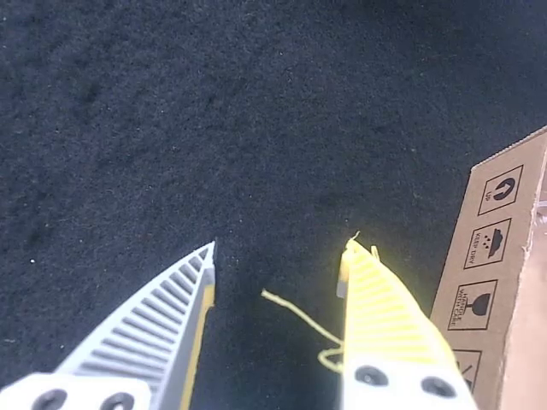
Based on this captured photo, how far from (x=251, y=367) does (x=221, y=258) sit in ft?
0.16

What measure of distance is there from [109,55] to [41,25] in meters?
0.04

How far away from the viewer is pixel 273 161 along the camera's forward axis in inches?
7.79

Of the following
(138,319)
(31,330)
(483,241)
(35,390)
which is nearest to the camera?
(35,390)

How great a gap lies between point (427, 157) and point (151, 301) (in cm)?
18.1

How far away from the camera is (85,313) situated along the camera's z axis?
0.508ft

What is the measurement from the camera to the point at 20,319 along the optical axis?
5.85 inches

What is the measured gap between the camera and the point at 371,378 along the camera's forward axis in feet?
0.26

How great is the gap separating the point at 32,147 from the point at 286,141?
11.8 cm

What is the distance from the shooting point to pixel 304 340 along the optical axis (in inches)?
6.83

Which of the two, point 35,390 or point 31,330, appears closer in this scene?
point 35,390

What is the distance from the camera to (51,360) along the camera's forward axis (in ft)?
0.48

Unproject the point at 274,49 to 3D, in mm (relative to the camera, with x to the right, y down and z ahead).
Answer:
(7, -85, 221)

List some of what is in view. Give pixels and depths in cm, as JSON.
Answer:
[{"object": "box wall", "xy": [500, 257], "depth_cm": 16.9}]

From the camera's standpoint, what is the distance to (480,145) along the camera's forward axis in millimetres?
238

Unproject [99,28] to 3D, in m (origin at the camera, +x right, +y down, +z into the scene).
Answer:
(-0.083, -0.087, 0.197)

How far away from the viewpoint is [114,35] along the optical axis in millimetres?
198
